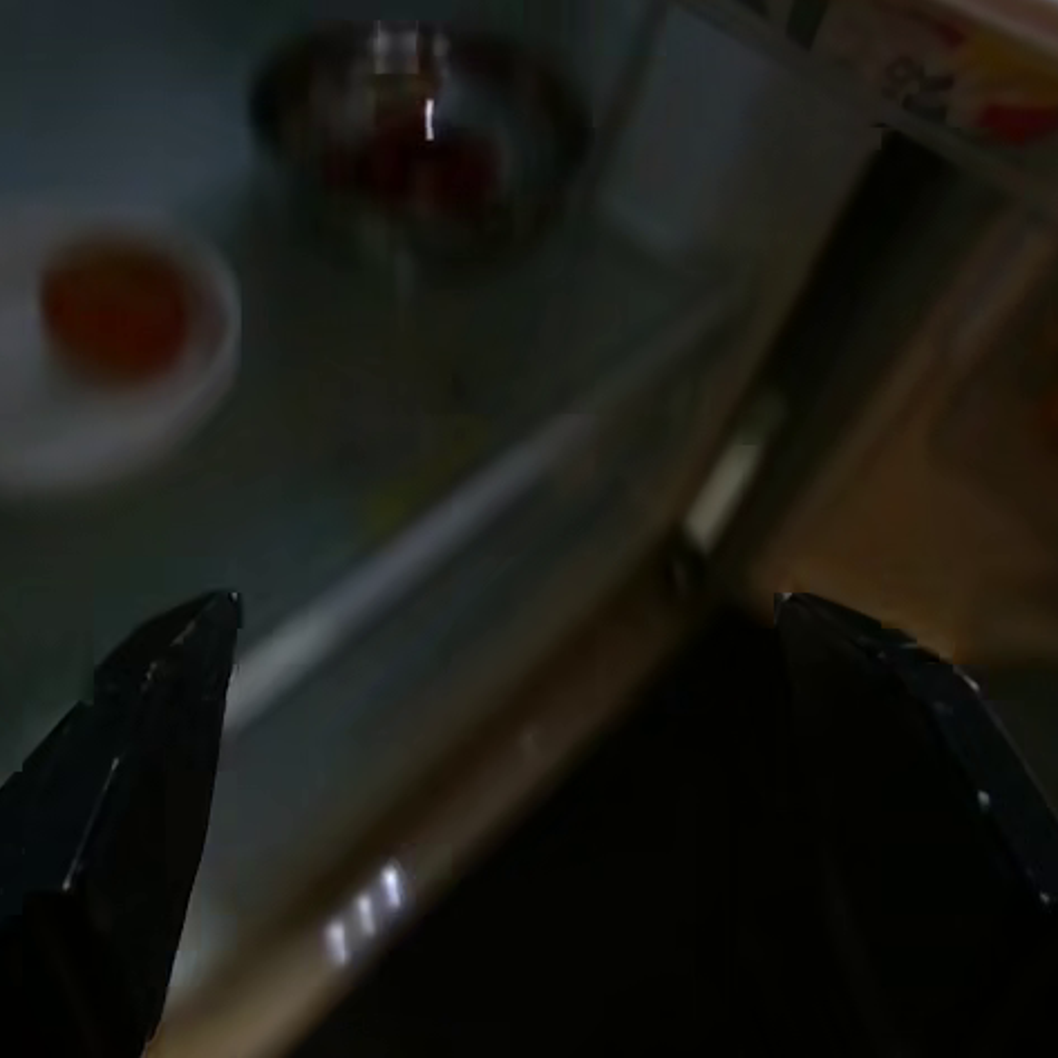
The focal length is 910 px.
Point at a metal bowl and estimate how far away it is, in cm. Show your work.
Pixel: (430, 142)
Edges: (253, 121), (578, 167)
Span in pixels = √((578 - 253)² + (167 - 121)²) = 328 px
Real span ≈ 17.4 cm
Depth = focal length × real span / span in pixels = 910 × 17.4 / 328 = 48.3 cm
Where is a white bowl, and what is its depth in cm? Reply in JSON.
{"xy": [57, 426], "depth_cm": 38.5}
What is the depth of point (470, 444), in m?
0.456
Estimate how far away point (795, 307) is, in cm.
53.9
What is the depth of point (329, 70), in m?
0.496
